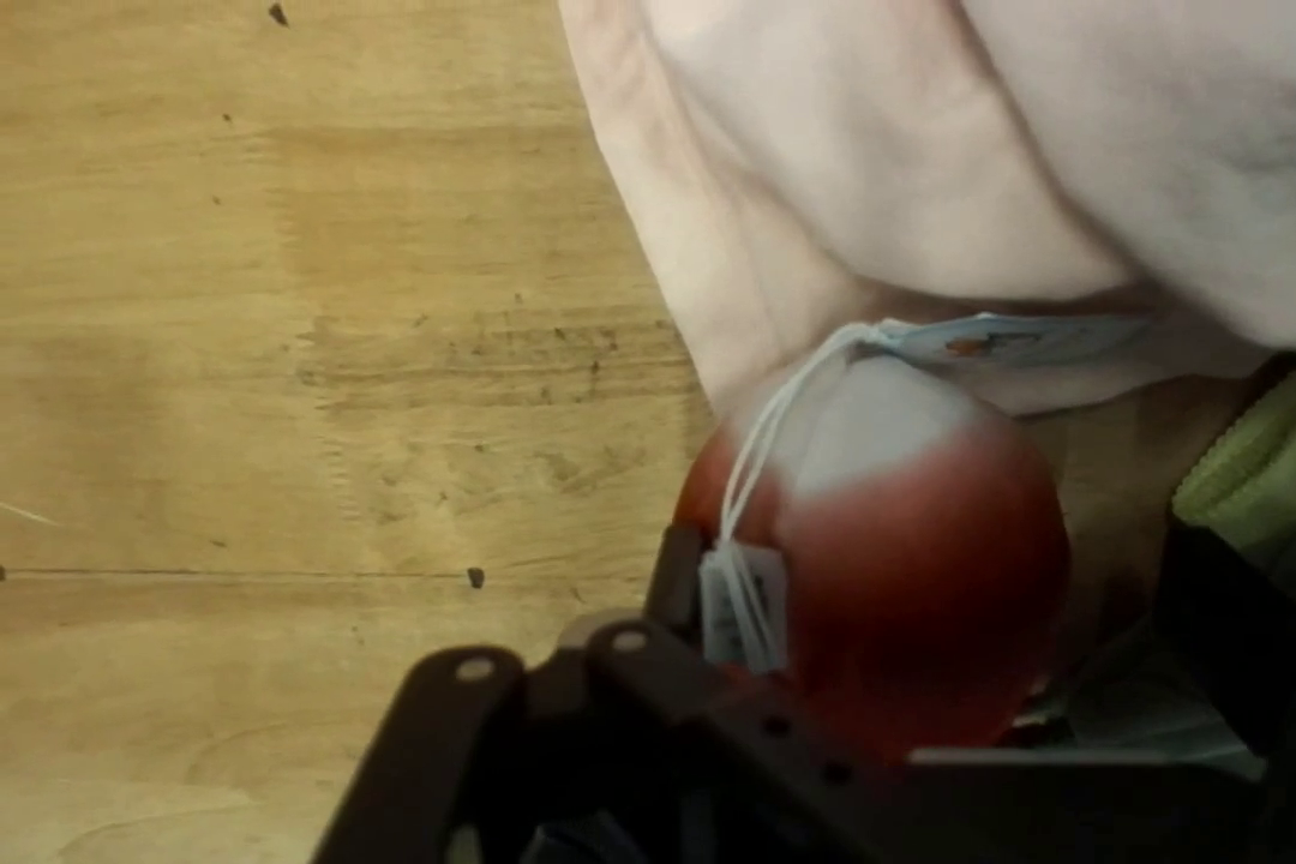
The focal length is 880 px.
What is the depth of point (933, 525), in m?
0.15
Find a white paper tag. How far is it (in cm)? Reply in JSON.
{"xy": [1005, 340], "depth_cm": 17.2}
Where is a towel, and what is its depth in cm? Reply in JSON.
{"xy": [1234, 169], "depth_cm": 11.3}
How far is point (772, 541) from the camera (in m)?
0.15
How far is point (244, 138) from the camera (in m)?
0.21
